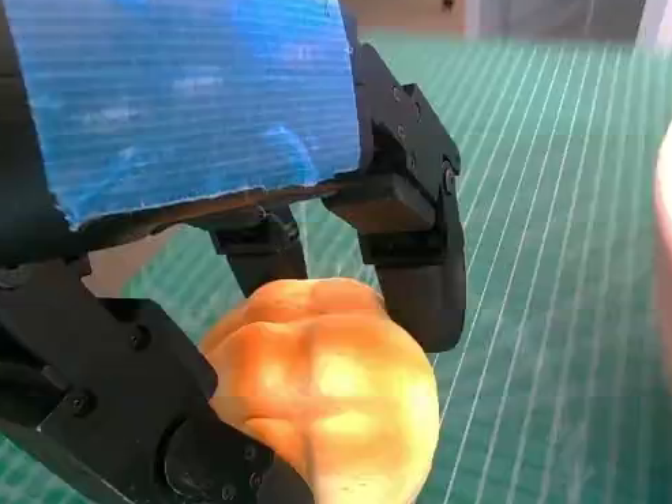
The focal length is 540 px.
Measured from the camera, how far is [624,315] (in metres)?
0.216

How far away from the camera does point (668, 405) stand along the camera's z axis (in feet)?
0.606

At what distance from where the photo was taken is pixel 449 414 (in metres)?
0.195

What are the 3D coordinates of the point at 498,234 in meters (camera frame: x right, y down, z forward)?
(0.080, -0.008, 0.261)

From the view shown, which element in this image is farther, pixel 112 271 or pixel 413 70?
pixel 413 70

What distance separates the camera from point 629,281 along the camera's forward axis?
0.752 ft

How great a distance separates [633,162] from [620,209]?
1.70 inches

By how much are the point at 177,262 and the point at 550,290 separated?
181mm

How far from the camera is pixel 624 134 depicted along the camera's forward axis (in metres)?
0.310

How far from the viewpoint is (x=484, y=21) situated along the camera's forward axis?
1595 mm

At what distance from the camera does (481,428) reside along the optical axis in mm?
189

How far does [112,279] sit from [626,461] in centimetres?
23.9

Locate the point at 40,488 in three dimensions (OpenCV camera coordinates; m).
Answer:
(-0.107, 0.085, 0.194)

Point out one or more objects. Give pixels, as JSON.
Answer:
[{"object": "round bread roll", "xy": [315, 409]}]

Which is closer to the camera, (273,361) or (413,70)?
(273,361)

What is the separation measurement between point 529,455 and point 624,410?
0.040 metres

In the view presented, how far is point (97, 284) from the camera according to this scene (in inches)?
10.68

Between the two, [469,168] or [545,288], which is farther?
[469,168]
